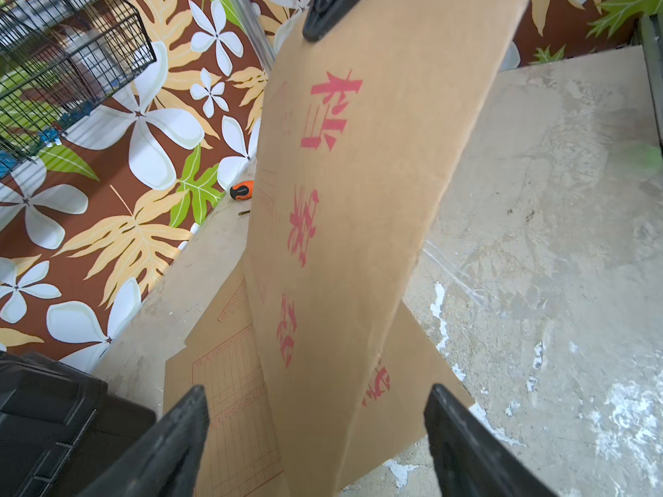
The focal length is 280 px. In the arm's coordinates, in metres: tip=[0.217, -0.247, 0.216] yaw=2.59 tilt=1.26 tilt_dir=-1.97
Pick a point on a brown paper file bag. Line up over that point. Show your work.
Brown paper file bag: at (218, 360)
Where the gripper would land: (424, 473)
Error right in the image: about -0.241 m
Error up in the image: about 0.124 m
Image right, in the arm's axes = (cos(yaw), sin(yaw)) = (cos(2.59), sin(2.59)) = (-0.852, 0.524)
Image up, in the arm's axes = (-sin(yaw), cos(yaw)) = (-0.524, -0.852)
Move = error right * image right + error up * image up = -0.241 * (-0.852, 0.524) + 0.124 * (-0.524, -0.852) = (0.140, -0.232) m
Target = tip + move = (0.217, -0.247) + (0.140, -0.232) = (0.357, -0.479) m
Length of the move = sqrt(0.140^2 + (-0.232)^2) = 0.271 m
Lined up before moving (within 0.02 m)? 0.271 >= 0.02, so no
